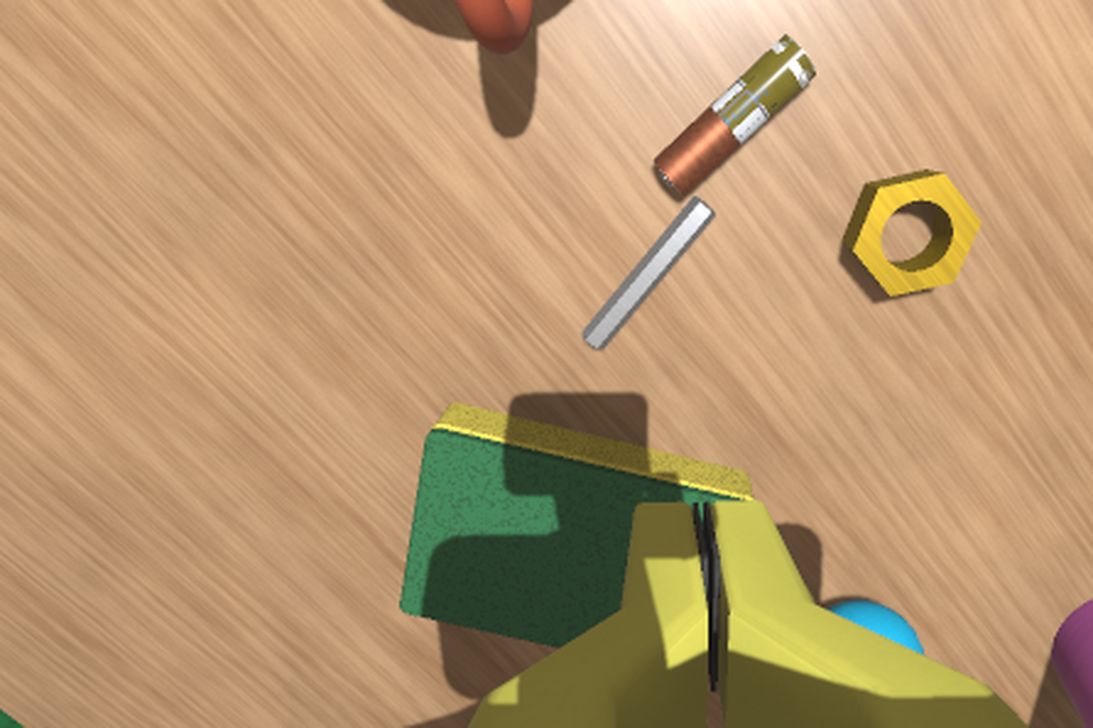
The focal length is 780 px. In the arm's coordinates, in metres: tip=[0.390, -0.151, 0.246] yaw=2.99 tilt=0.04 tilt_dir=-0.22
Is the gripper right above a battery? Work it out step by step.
Battery: pixel (736, 116)
Going straight down, the gripper lands at: (679, 321)
Offset right in the picture ≈ 0.016 m
Offset up in the picture ≈ 0.063 m
Picture right, in the arm's axes = (cos(yaw), sin(yaw)) = (cos(2.99), sin(2.99)) = (-0.989, 0.151)
Picture up, in the arm's axes = (-sin(yaw), cos(yaw)) = (-0.151, -0.989)
Move = offset right × picture right + offset up × picture up = 0.016 × (-0.989, 0.151) + 0.063 × (-0.151, -0.989) = (-0.025, -0.060) m
New position = tip + move = (0.390, -0.151) + (-0.025, -0.060) = (0.365, -0.211) m
Distance to move = √((-0.025)² + (-0.060)²) = 0.065 m
Lined up (within 0.02 m)? 0.065 ≥ 0.02, so no
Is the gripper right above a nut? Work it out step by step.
Nut: pixel (942, 243)
Going straight down, the gripper lands at: (679, 321)
Offset right in the picture ≈ 0.079 m
Offset up in the picture ≈ 0.026 m
Picture right, in the arm's axes = (cos(yaw), sin(yaw)) = (cos(2.99), sin(2.99)) = (-0.989, 0.151)
Picture up, in the arm's axes = (-sin(yaw), cos(yaw)) = (-0.151, -0.989)
Move = offset right × picture right + offset up × picture up = 0.079 × (-0.989, 0.151) + 0.026 × (-0.151, -0.989) = (-0.082, -0.014) m
New position = tip + move = (0.390, -0.151) + (-0.082, -0.014) = (0.308, -0.165) m
Distance to move = √((-0.082)² + (-0.014)²) = 0.083 m
Lined up (within 0.02 m)? 0.083 ≥ 0.02, so no
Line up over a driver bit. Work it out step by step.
Driver bit: pixel (648, 273)
Going straight down, the gripper lands at: (679, 321)
Offset right in the picture ≈ -0.010 m
Offset up in the picture ≈ 0.018 m
Picture right, in the arm's axes = (cos(yaw), sin(yaw)) = (cos(2.99), sin(2.99)) = (-0.989, 0.151)
Picture up, in the arm's axes = (-sin(yaw), cos(yaw)) = (-0.151, -0.989)
Move = offset right × picture right + offset up × picture up = -0.010 × (-0.989, 0.151) + 0.018 × (-0.151, -0.989) = (0.007, -0.019) m
New position = tip + move = (0.390, -0.151) + (0.007, -0.019) = (0.397, -0.170) m
Distance to move = √(0.007² + (-0.019)²) = 0.02025 m
Lined up to begin with (within 0.02 m)? 0.02025 ≥ 0.02, so no
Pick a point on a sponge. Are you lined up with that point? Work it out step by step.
Sponge: pixel (535, 523)
Going straight down, the gripper lands at: (679, 321)
Offset right in the picture ≈ -0.047 m
Offset up in the picture ≈ -0.060 m
Picture right, in the arm's axes = (cos(yaw), sin(yaw)) = (cos(2.99), sin(2.99)) = (-0.989, 0.151)
Picture up, in the arm's axes = (-sin(yaw), cos(yaw)) = (-0.151, -0.989)
Move = offset right × picture right + offset up × picture up = -0.047 × (-0.989, 0.151) + (-0.060) × (-0.151, -0.989) = (0.056, 0.052) m
New position = tip + move = (0.390, -0.151) + (0.056, 0.052) = (0.446, -0.099) m
Distance to move = √(0.056² + 0.052²) = 0.076 m
Lined up (within 0.02 m)? 0.076 ≥ 0.02, so no
